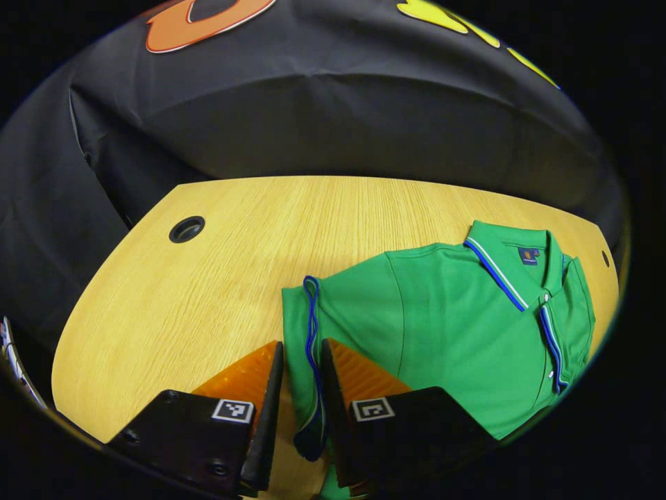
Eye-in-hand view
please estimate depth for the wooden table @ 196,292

6.8 inches.

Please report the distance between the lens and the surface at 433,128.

9.1 inches.

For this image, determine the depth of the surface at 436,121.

8.8 inches.

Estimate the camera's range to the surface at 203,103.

8.3 inches.

